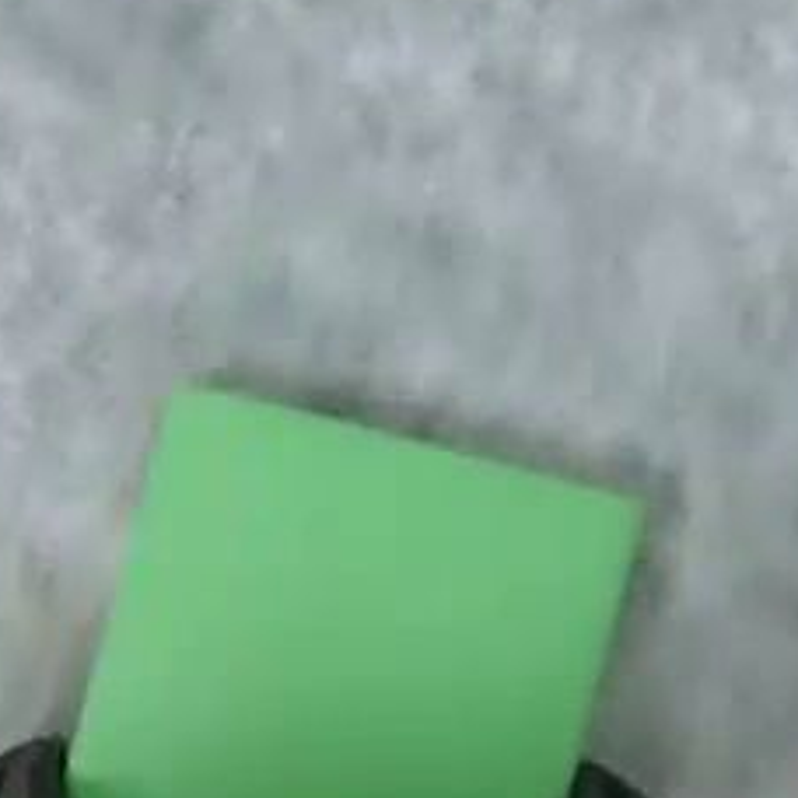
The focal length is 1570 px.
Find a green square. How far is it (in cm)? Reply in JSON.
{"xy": [355, 687], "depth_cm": 11.4}
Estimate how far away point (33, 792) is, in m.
0.110
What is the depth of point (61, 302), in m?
0.124
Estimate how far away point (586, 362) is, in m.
0.121
